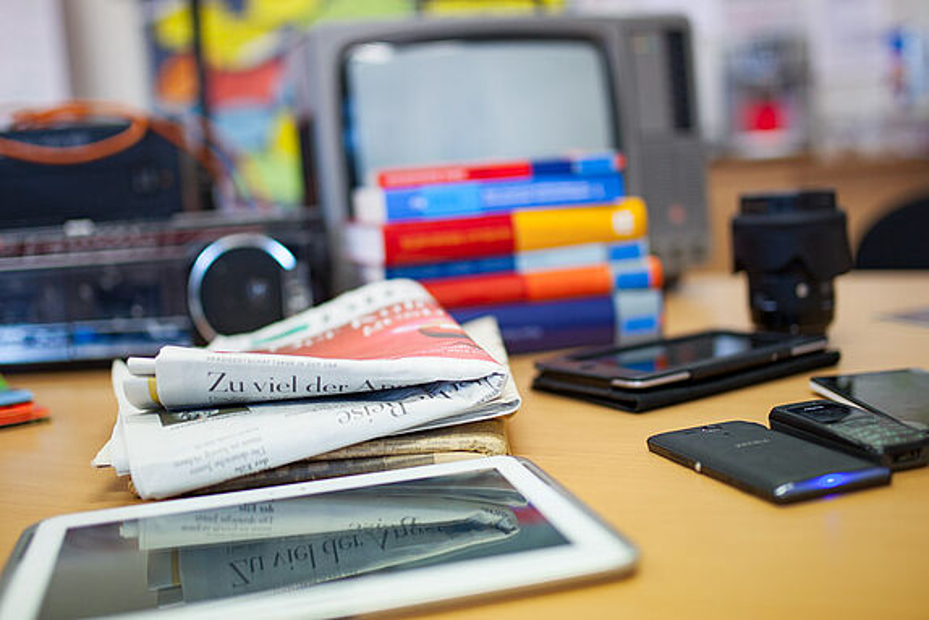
The red book at pixel column 492, row 233 is how far from the camera?
around 102.5cm
Longest visible extent of the red book at pixel column 492, row 233?
around 22.6cm
How long is the old television set at pixel column 507, row 109 from one end to the other?
around 38.9cm
How far is the folded newspaper at pixel column 305, row 390 to the blue book at pixel column 518, row 263?
around 30.1cm
